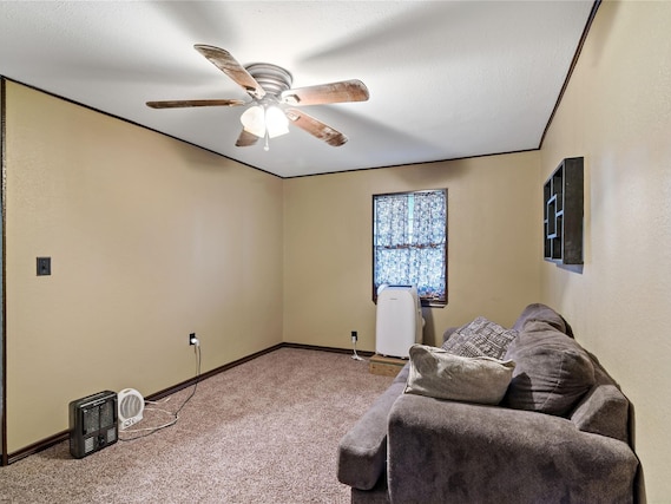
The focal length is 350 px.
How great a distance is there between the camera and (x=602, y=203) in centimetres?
146

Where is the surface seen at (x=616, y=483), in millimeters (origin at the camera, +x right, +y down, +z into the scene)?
(920, 757, 1128)

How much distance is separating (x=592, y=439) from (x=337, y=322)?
3.47 meters

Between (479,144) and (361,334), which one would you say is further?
(361,334)

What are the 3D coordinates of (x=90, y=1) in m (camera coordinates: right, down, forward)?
(-1.05, -1.08, 1.56)

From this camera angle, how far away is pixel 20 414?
2.23 m

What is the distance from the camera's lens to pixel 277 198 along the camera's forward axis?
4.77 metres

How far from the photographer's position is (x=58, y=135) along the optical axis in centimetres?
245

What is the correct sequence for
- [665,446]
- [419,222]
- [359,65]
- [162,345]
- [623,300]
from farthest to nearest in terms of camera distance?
[419,222], [162,345], [359,65], [623,300], [665,446]

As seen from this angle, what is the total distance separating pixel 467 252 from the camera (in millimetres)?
3875

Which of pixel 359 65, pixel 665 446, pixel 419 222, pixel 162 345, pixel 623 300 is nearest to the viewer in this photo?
pixel 665 446

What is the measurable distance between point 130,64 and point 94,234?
4.19 feet

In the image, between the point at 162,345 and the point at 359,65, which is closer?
the point at 359,65

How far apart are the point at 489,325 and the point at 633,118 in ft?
5.66

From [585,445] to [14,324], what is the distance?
117 inches

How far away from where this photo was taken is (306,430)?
8.25ft

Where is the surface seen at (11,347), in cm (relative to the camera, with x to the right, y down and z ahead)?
(-195, 57, 219)

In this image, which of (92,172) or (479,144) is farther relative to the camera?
(479,144)

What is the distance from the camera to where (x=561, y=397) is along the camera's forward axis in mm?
1343

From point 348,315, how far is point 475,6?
3.53m

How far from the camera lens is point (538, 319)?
2153 millimetres

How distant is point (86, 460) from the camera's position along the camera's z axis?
7.18 ft

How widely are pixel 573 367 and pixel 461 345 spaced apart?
3.70 ft
